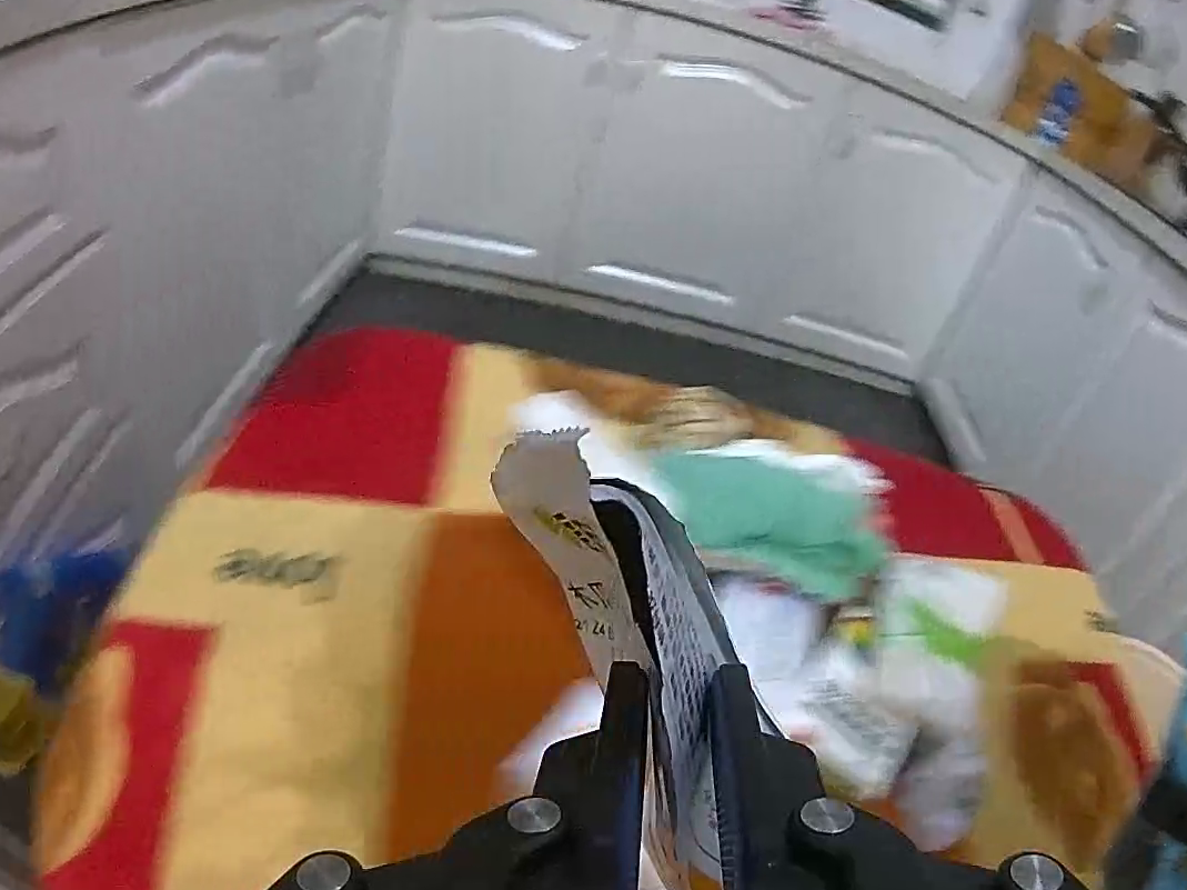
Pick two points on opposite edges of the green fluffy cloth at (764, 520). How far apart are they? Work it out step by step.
Actual size ≈ 5.0 cm
Edges: (748, 568), (783, 467)
Size in pixels = √((783 - 748)² + (568 - 467)²) = 107 px
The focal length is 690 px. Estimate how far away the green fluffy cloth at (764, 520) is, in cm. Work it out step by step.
Depth = focal length · actual size / size in pixels = 690 · 5.0 / 107 = 32.2 cm
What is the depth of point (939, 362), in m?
1.581
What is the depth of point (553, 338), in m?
1.404
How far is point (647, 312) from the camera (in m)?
1.523
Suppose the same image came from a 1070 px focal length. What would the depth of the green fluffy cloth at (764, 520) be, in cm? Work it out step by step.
Depth = focal length · actual size / size in pixels = 1070 · 5.0 / 107 = 50.0 cm
